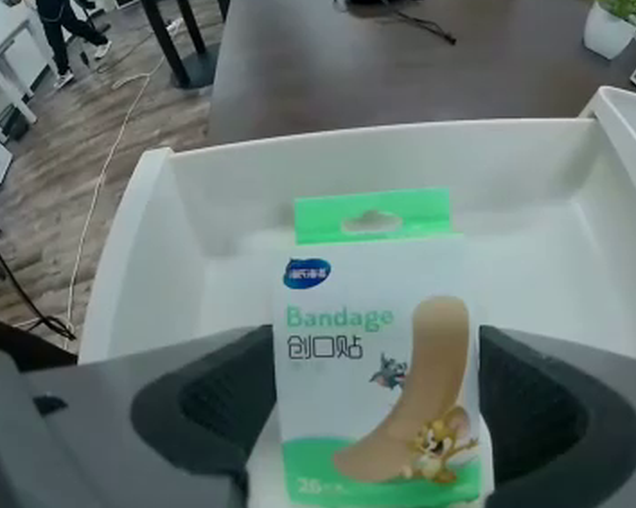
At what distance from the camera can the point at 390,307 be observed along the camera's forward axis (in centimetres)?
8.5

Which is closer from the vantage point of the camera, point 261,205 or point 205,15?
point 261,205

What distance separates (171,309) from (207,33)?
2611 mm

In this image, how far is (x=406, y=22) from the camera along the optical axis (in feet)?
0.80

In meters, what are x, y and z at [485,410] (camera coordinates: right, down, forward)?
(0.051, 0.053, 0.074)

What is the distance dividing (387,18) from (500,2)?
24.0cm

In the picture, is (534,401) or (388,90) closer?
(534,401)

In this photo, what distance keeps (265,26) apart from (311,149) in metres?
0.30

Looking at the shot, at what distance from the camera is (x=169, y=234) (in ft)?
0.42

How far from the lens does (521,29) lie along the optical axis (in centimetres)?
21.9

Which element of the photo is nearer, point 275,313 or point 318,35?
point 275,313

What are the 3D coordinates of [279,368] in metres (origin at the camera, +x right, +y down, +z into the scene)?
(-0.013, 0.039, 0.092)

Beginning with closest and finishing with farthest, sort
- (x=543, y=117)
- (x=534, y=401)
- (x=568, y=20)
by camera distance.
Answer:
(x=534, y=401)
(x=543, y=117)
(x=568, y=20)

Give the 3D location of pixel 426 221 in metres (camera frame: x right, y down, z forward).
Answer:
(0.037, -0.010, 0.087)

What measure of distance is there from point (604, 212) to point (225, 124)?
0.891ft

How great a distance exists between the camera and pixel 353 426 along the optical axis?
8.3 centimetres

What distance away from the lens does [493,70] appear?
0.633ft

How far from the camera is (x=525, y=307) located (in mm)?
113

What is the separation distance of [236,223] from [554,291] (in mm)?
178

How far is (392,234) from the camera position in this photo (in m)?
0.09

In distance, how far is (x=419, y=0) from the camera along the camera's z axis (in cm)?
26.8

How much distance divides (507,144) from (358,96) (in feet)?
0.46

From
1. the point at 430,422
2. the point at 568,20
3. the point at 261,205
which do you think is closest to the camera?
the point at 430,422
